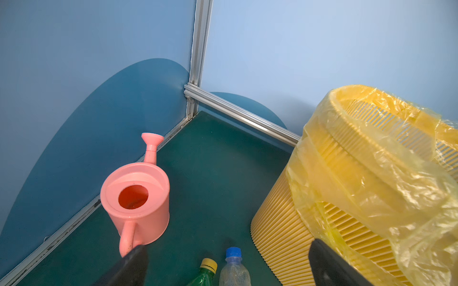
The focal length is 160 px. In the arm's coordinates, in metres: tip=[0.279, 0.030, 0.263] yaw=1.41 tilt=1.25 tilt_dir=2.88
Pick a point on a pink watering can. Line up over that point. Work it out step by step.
Pink watering can: pixel (138, 195)
Spot straight below the gripper: below the image
Error right in the image ~ -0.097 m
Error up in the image ~ 0.111 m
Image right, in the arm's axes = (cos(yaw), sin(yaw)) = (cos(1.41), sin(1.41)) = (0.160, 0.987)
Image up, in the arm's axes = (-sin(yaw), cos(yaw)) = (-0.987, 0.160)
Move = error right * image right + error up * image up = -0.097 * (0.160, 0.987) + 0.111 * (-0.987, 0.160) = (-0.125, -0.078) m
New position = tip + move = (0.279, 0.030) + (-0.125, -0.078) = (0.154, -0.048) m
Length of the move = sqrt((-0.125)**2 + (-0.078)**2) = 0.147 m
Lined up to begin with (within 0.02 m)? 0.147 >= 0.02, so no
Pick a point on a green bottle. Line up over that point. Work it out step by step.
Green bottle: pixel (205, 272)
Spot straight below the gripper: below the image
Error right in the image ~ 0.034 m
Error up in the image ~ 0.031 m
Image right, in the arm's axes = (cos(yaw), sin(yaw)) = (cos(1.41), sin(1.41)) = (0.160, 0.987)
Image up, in the arm's axes = (-sin(yaw), cos(yaw)) = (-0.987, 0.160)
Move = error right * image right + error up * image up = 0.034 * (0.160, 0.987) + 0.031 * (-0.987, 0.160) = (-0.025, 0.039) m
New position = tip + move = (0.279, 0.030) + (-0.025, 0.039) = (0.254, 0.069) m
Length of the move = sqrt((-0.025)**2 + 0.039**2) = 0.046 m
Lined up to begin with (within 0.02 m)? 0.046 >= 0.02, so no
